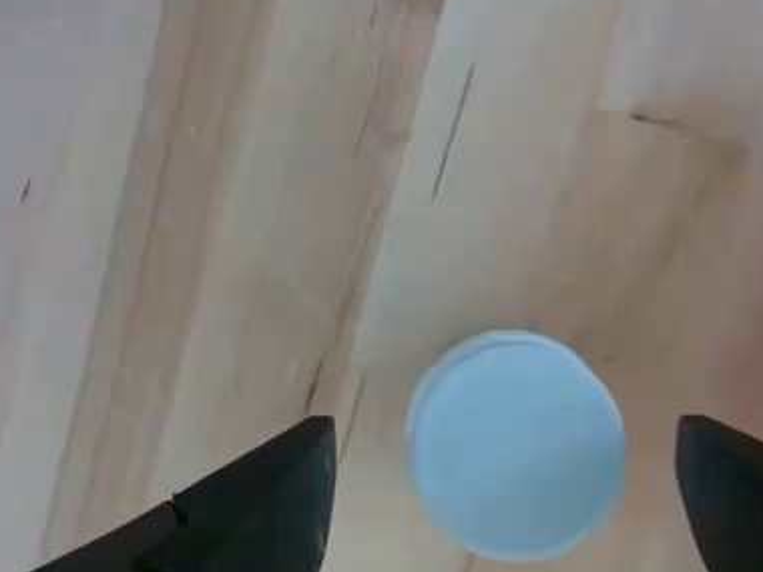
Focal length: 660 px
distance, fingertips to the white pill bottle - 5 mm
